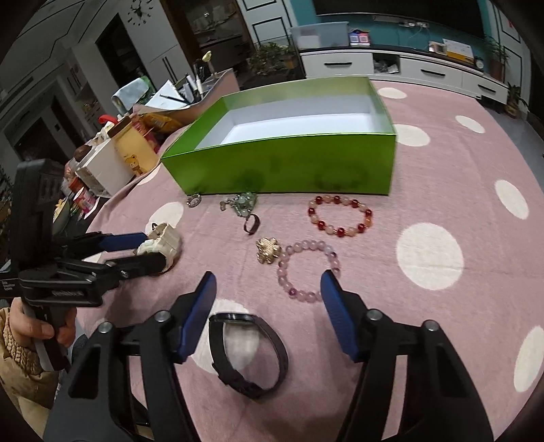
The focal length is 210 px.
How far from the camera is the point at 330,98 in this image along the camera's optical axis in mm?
304

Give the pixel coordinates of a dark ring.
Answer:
[251, 224]

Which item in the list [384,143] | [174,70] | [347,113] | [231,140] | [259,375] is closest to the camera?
[259,375]

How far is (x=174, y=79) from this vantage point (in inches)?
83.56

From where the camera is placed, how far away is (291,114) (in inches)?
13.88

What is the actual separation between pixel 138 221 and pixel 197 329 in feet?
0.955

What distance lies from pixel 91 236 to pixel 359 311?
0.253m

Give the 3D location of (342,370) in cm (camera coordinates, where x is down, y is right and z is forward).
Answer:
(10.7, 5.3, 11.6)

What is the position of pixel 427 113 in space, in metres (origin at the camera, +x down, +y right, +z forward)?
(-0.204, 0.302, 0.272)

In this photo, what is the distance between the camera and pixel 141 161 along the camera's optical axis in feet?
1.271

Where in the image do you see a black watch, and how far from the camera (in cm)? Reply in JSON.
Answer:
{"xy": [248, 353], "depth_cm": 14.3}

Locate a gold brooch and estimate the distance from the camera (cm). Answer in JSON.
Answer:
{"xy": [268, 250], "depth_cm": 18.7}

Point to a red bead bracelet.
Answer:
(340, 215)

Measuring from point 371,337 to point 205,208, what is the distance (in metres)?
0.244

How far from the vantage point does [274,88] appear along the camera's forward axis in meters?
0.317

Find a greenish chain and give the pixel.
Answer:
(241, 200)

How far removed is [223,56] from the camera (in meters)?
2.525

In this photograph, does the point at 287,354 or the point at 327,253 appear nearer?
the point at 287,354

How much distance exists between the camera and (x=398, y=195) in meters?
0.192

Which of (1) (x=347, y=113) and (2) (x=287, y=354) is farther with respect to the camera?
(1) (x=347, y=113)

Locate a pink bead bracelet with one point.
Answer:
(306, 268)

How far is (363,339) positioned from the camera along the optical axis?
0.207ft

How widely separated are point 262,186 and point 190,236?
107 mm
